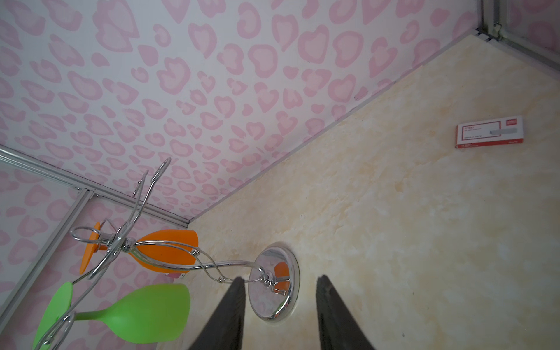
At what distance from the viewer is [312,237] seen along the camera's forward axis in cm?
44.2

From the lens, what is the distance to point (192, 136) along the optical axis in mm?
623

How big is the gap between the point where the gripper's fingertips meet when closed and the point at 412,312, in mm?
294

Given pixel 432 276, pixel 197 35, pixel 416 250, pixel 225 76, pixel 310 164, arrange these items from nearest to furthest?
pixel 432 276 → pixel 416 250 → pixel 197 35 → pixel 225 76 → pixel 310 164

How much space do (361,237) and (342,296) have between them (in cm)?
10.3

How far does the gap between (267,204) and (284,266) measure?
204 millimetres

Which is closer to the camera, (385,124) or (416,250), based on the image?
(416,250)

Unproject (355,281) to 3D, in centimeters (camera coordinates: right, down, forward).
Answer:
(13.6, 17.2, 34.3)

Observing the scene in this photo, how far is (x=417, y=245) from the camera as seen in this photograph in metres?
0.307

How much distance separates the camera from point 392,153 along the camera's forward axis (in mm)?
403

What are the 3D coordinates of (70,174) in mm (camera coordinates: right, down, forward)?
(-766, -6, 719)

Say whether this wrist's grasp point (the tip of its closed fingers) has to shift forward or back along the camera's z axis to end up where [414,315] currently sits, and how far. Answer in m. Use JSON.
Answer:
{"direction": "forward", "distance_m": 0.179}

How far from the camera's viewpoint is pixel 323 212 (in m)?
0.450

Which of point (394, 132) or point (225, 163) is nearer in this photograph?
point (394, 132)

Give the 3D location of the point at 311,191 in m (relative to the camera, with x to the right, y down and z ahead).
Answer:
(0.086, 0.038, 0.503)

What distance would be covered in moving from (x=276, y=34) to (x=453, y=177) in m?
0.426

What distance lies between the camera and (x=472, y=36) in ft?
1.308

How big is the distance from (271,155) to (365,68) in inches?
14.14

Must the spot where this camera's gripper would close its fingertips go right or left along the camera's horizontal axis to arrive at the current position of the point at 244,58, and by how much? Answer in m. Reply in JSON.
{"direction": "left", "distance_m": 0.079}

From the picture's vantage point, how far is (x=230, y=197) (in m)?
0.775

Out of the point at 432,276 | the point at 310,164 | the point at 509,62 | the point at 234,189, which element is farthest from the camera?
the point at 234,189

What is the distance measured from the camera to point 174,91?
520mm

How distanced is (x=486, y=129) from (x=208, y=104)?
1.914ft

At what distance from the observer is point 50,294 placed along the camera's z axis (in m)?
0.598

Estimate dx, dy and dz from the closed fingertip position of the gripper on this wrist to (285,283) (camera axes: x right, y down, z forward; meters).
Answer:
(0.017, 0.163, 0.320)

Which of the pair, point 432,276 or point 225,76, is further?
point 225,76

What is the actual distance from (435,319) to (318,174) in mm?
329
